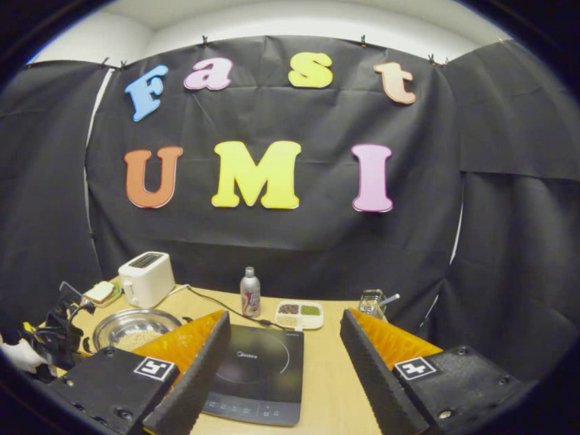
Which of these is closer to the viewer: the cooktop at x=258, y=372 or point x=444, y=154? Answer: The cooktop at x=258, y=372.
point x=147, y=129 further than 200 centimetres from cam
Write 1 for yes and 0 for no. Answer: 0
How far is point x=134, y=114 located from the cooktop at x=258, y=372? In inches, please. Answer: 52.9 inches.
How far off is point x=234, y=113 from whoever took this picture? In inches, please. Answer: 33.3 inches.
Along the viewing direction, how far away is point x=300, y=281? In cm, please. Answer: 89.3 centimetres.
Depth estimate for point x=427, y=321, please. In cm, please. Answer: 81.3 centimetres.
